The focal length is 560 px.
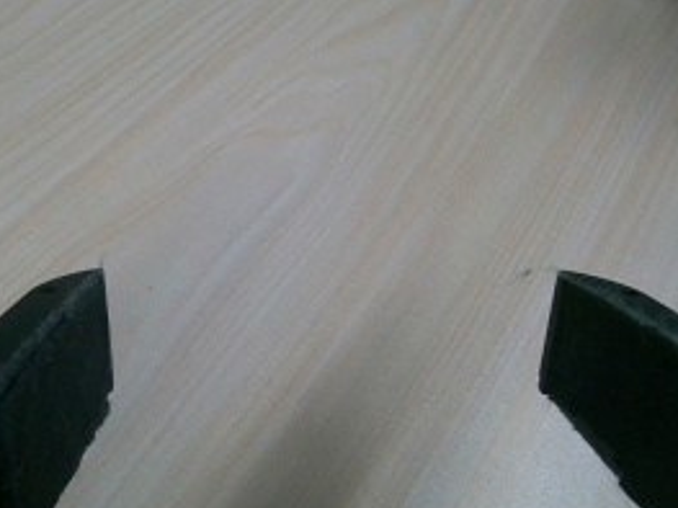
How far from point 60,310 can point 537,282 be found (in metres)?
0.149

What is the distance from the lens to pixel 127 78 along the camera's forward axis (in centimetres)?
20.4

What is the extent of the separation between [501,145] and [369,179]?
53 millimetres

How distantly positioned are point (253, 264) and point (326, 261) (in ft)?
0.075

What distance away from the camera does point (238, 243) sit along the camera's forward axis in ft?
0.579

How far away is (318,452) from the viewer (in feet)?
0.488

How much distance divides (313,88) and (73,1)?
108 mm

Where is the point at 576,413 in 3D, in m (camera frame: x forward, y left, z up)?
(0.092, -0.037, -0.025)

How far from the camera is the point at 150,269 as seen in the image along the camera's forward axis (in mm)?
167

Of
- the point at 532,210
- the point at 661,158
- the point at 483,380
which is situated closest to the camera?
the point at 483,380

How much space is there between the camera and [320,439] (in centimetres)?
15.1

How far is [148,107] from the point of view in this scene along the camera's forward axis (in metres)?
0.199

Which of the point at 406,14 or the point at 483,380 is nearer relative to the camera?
the point at 483,380

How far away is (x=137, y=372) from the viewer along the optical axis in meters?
0.151

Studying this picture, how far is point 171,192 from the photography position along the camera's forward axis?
0.598ft

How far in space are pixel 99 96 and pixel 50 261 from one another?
70 mm

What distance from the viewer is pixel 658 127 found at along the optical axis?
22.8 cm

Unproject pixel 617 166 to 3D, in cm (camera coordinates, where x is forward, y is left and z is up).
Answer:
(21.5, -10.0, 3.2)

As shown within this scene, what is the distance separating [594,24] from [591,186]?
0.091m

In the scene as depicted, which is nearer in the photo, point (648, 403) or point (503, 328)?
point (648, 403)

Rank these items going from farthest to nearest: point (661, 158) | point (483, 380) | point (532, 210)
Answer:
1. point (661, 158)
2. point (532, 210)
3. point (483, 380)

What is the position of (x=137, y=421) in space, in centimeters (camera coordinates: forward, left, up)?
(14.5, 5.4, -4.5)

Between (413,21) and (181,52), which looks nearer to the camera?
(181,52)
